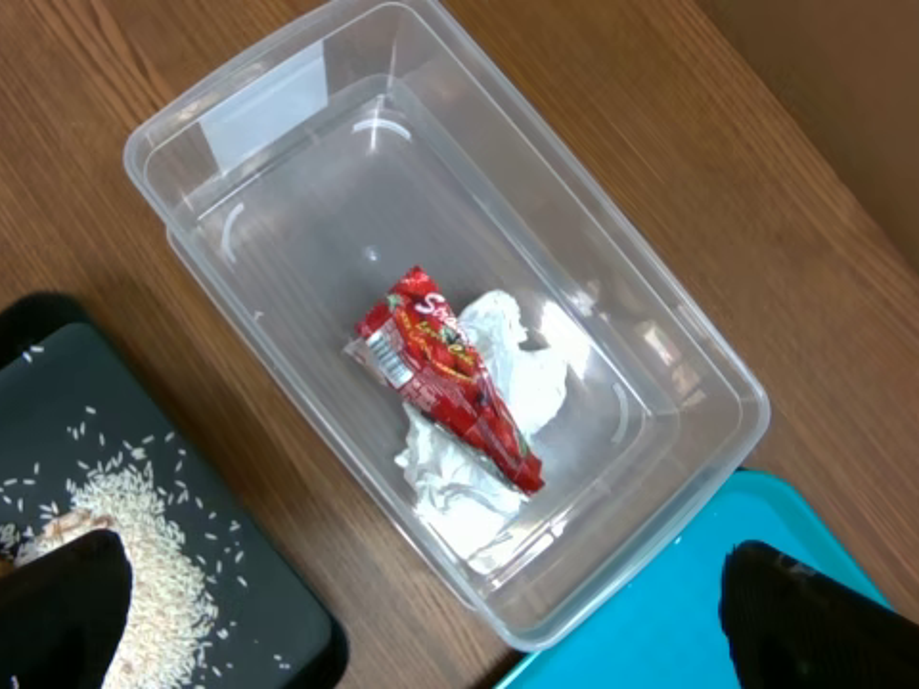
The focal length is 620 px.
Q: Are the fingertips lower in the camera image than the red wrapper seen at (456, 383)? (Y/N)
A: Y
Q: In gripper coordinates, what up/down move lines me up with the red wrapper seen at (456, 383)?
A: down by 9.3cm
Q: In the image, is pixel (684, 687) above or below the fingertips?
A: below
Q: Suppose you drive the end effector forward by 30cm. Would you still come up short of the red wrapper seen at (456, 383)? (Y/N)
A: N
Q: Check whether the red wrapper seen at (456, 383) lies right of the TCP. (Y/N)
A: Y
